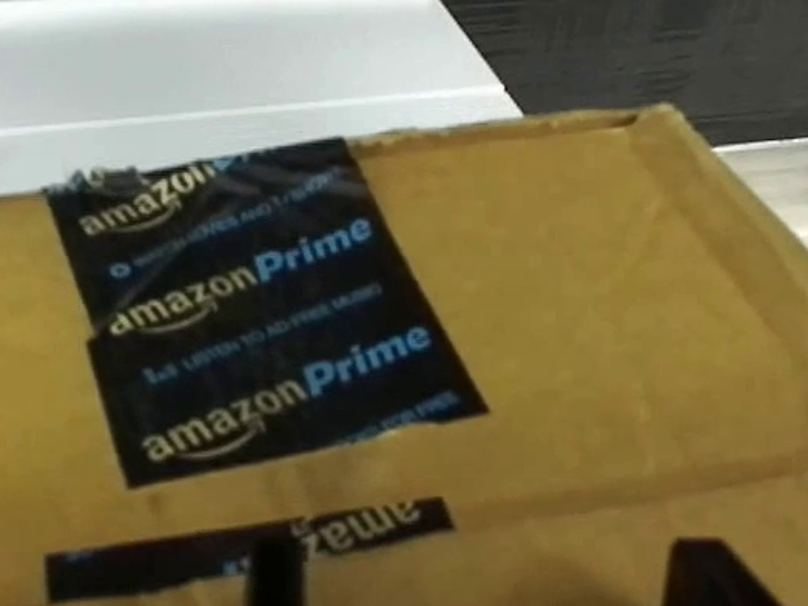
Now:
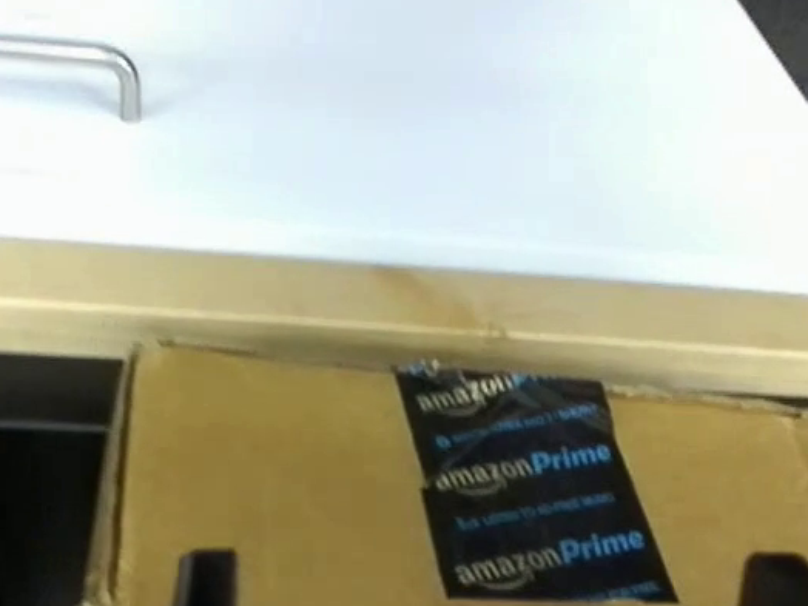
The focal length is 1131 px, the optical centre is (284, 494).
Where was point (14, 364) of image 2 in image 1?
out of view
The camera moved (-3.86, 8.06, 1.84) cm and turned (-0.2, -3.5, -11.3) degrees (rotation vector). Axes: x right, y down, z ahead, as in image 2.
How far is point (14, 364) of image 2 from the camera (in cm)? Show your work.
Match in image 1: out of view, so can't triangulate
Estimated depth ≈ 39.4 cm
